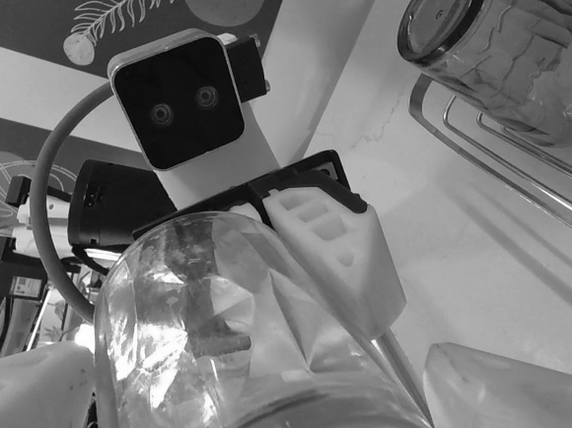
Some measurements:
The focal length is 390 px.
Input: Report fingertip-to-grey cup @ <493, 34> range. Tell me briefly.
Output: About 22.2cm from the grey cup @ <493, 34>.
